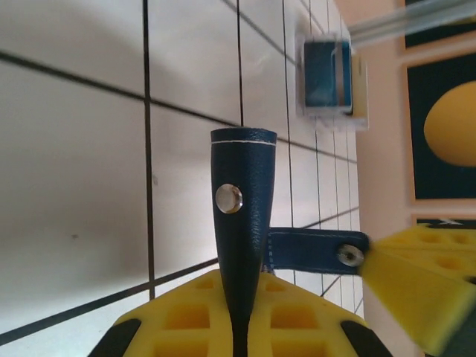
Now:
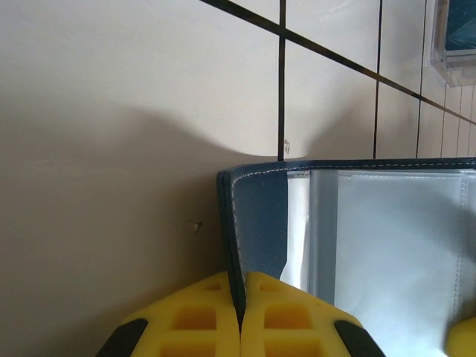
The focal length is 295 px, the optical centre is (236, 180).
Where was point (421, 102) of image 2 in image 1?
[290, 146]
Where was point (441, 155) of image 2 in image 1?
[318, 185]
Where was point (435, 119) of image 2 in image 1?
[308, 157]
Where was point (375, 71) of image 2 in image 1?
[239, 121]
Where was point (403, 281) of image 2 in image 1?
hidden
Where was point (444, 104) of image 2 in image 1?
[316, 146]
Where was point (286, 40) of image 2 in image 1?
[151, 104]
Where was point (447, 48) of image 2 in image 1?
[307, 105]
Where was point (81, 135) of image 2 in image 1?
out of view
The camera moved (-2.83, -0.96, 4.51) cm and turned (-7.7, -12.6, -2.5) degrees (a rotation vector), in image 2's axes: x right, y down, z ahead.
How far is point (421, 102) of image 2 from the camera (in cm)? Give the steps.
Same point in image 1: (290, 146)
Lens distortion: small
With the camera's turn undone = (290, 146) rotated by (7.7, 12.6, 2.5) degrees = (366, 105)
Parallax in x = 366 - 421 = -55 px
Pixels from centre = 366 - 236 = 130 px
Depth = (focal length · move right - pixels from centre · move ahead) / parallax = (295 · (-2.83) - 130 · 4.51) / (-55) = (-834.85 - 586.3) / (-55) = -1421.15 / (-55) = 25.8 cm
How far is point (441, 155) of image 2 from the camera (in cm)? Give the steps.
Same point in image 1: (318, 185)
Lens distortion: small
With the camera's turn undone = (318, 185) rotated by (7.7, 12.6, 2.5) degrees = (395, 149)
Parallax in x = 395 - 441 = -46 px
Pixels from centre = 395 - 236 = 159 px
Depth = (focal length · move right - pixels from centre · move ahead) / parallax = (295 · (-2.83) - 159 · 4.51) / (-46) = (-834.85 - 717.09) / (-46) = -1551.94 / (-46) = 33.7 cm
